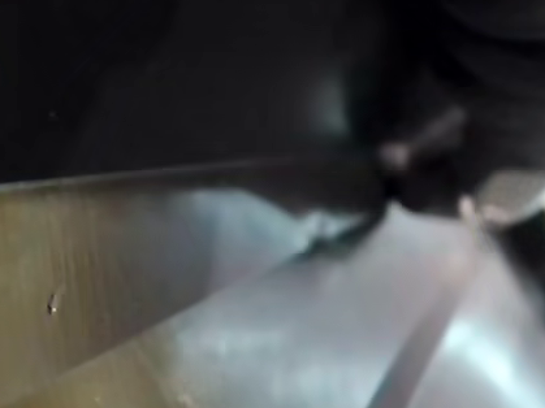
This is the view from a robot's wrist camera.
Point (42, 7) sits 3.6 inches from the camera.
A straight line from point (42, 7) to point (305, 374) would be 5.4 inches long.
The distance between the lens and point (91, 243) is 4.3 inches.
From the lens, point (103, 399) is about 3.8 inches away.
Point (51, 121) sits 4.1 inches from the camera.
